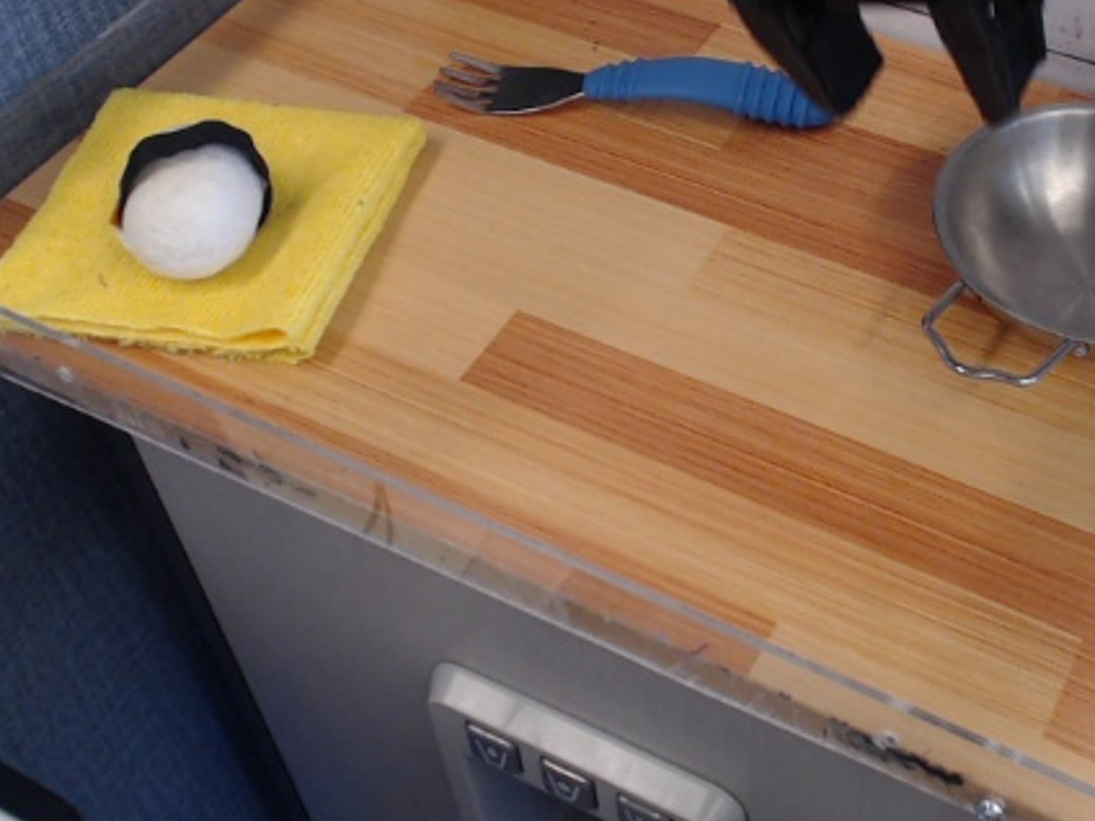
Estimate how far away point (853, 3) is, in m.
0.421
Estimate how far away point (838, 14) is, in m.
0.447
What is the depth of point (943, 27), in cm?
39.5
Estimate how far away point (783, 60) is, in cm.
44.2
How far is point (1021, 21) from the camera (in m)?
0.418
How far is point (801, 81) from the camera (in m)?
0.448
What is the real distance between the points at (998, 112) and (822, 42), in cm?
5.7
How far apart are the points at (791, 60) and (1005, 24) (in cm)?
7.1
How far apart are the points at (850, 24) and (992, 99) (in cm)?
5.9
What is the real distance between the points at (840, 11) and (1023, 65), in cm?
5.8
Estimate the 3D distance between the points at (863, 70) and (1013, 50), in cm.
5.7
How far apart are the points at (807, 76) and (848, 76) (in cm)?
1.6
